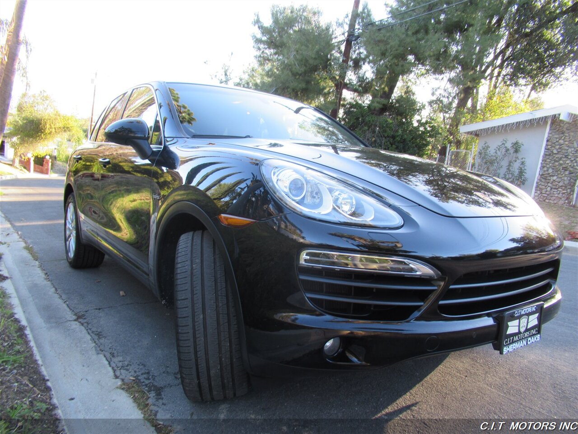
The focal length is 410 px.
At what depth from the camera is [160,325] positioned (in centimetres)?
285

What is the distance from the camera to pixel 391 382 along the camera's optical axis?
224 cm

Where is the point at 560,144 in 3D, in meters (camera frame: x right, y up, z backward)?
(8.55, 2.27, -12.83)

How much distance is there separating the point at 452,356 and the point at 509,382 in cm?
35

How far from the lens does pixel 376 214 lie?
1572mm

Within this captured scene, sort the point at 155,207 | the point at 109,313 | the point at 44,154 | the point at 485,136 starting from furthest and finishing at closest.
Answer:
1. the point at 44,154
2. the point at 485,136
3. the point at 109,313
4. the point at 155,207

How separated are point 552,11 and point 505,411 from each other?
18126mm

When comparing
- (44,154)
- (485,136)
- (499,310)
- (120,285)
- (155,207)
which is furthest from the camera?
(44,154)

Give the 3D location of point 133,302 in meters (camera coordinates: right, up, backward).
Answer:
(-1.25, -0.69, -3.27)

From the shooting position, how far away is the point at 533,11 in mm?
15258

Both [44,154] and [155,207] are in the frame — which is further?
[44,154]

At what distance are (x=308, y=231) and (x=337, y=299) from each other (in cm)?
27

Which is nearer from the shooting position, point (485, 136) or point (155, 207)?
point (155, 207)

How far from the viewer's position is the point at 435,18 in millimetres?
15125

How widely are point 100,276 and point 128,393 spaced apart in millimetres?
2153

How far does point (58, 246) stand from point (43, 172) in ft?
77.3

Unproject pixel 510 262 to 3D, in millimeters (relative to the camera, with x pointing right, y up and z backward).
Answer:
(899, -184, -1650)

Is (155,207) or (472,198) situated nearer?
(472,198)

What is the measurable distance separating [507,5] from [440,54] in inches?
113

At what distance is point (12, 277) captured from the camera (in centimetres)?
362

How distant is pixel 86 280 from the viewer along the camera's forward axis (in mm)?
3723

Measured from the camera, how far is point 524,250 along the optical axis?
1.71 metres

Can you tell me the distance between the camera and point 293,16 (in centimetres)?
1748
